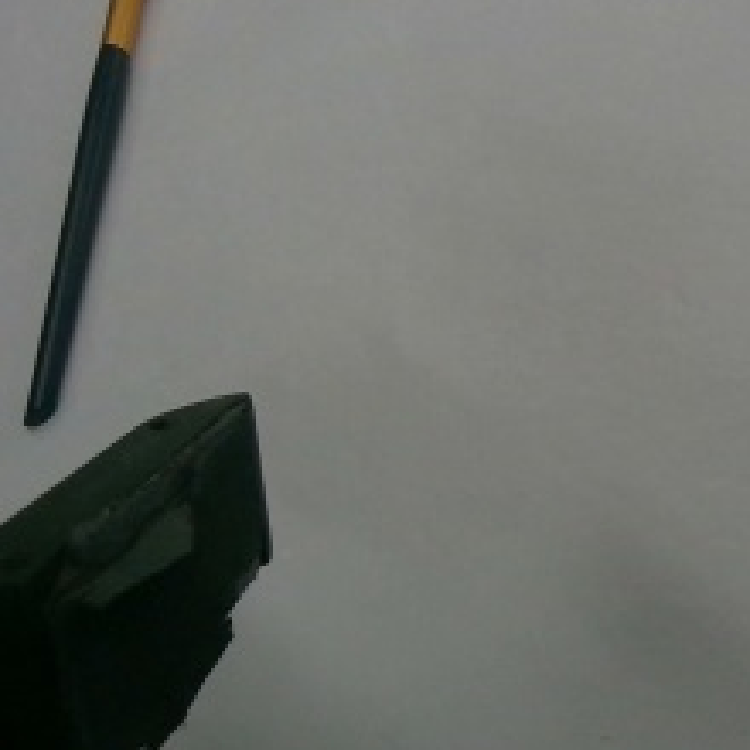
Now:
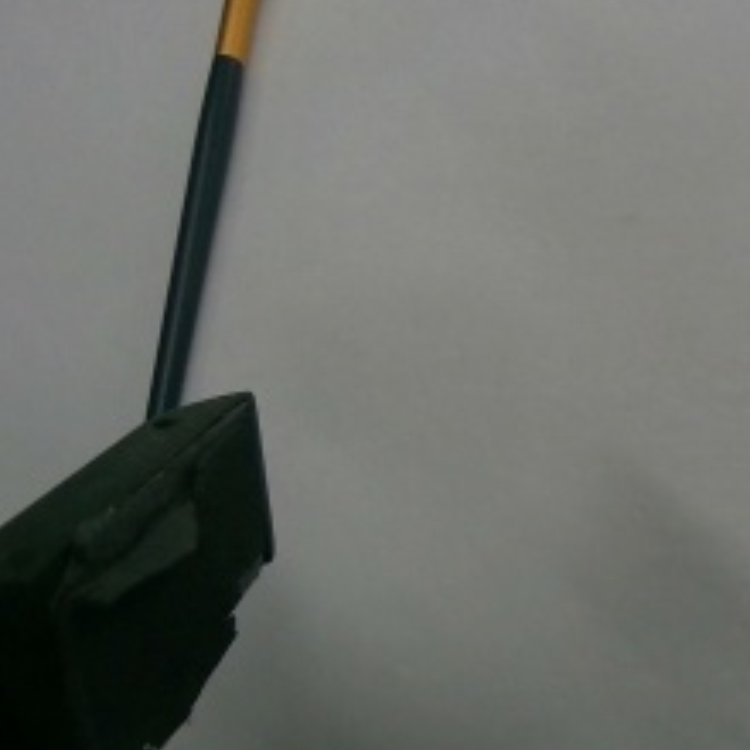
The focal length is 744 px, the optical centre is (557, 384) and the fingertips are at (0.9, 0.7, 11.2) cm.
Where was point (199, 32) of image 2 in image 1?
[86, 30]
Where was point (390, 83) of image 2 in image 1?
[267, 64]
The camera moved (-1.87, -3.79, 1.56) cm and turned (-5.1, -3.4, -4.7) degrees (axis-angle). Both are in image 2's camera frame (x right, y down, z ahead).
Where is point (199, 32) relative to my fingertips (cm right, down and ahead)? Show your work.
Match in image 1: (86, 30)
Lens distortion: small
Without the rotation = (86, 30) rotated by (5.1, 3.4, 4.7) degrees = (158, -78)
Parallax in y = -78 − 32 = -110 px
Pixels from centre = -78 − 384 = -462 px
Depth = (focal length × move down − pixels from centre × move ahead) / parallax = (744 × (-3.79) − (-462) × 1.56) / (-110) = (-2819.76 − (-720.72)) / (-110) = -2099.04 / (-110) = 19.1 cm
Right of the camera = (x − centre x) × depth / focal length = (199 − 557) × 19.1 / 744 = -9.2 cm
Down from the camera = (y − centre y) × depth / focal length = (32 − 384) × 19.1 / 744 = -9.0 cm
Offset = (right, down, depth) − fingertips = (-9.2, -9.0, 19.1) − (0.9, 0.7, 11.2) = (-10.1, -9.7, 7.9) cm
Would the fingertips close on that exact spot? no
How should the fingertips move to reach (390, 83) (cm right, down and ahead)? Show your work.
Match in image 1: (267, 64)
Lens distortion: small
Without the rotation = (267, 64) rotated by (5.1, 3.4, 4.7) degrees = (335, -32)
Parallax in y = -32 − 83 = -115 px
Pixels from centre = -32 − 384 = -416 px
Depth = (focal length × move down − pixels from centre × move ahead) / parallax = (744 × (-3.79) − (-416) × 1.56) / (-115) = (-2819.76 − (-648.96)) / (-115) = -2170.8 / (-115) = 18.9 cm
Right of the camera = (x − centre x) × depth / focal length = (390 − 557) × 18.9 / 744 = -4.2 cm
Down from the camera = (y − centre y) × depth / focal length = (83 − 384) × 18.9 / 744 = -7.6 cm
Offset = (right, down, depth) − fingertips = (-4.2, -7.6, 18.9) − (0.9, 0.7, 11.2) = (-5.1, -8.3, 7.7) cm
Would the fingertips close on that exact spot? no
